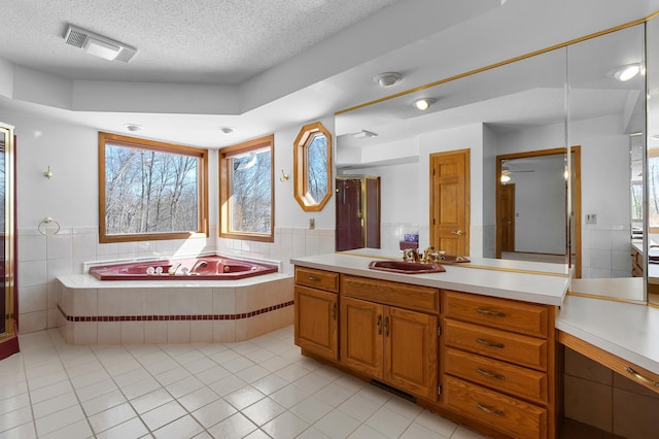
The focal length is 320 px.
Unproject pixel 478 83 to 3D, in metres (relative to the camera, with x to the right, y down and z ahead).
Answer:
(0.98, -0.90, 2.13)

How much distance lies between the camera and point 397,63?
2.00 m

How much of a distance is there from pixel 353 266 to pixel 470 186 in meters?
0.94

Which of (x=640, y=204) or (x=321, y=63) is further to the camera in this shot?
(x=321, y=63)

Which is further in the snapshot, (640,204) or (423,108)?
(423,108)

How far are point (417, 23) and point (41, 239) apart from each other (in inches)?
148

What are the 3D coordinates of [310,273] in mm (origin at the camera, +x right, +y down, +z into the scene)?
(-144, 408, 2438)

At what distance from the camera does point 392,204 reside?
2486 mm

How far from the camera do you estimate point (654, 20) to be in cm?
157

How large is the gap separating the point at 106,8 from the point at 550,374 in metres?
2.97

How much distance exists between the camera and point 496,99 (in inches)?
82.0

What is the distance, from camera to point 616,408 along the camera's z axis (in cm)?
161

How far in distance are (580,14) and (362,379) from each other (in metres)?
2.37

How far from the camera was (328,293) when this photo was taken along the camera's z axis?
230 centimetres

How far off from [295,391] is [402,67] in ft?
7.10

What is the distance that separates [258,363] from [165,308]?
3.38 ft

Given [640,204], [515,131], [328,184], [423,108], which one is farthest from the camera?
[328,184]

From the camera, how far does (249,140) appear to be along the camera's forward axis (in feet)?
13.1

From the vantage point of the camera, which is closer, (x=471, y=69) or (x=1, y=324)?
(x=471, y=69)

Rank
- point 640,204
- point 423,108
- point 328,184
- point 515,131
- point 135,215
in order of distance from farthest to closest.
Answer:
point 135,215, point 328,184, point 423,108, point 515,131, point 640,204

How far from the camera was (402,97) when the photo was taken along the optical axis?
2475mm

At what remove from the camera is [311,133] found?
327 centimetres

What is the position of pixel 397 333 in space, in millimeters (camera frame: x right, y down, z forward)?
(406, 675, 1916)
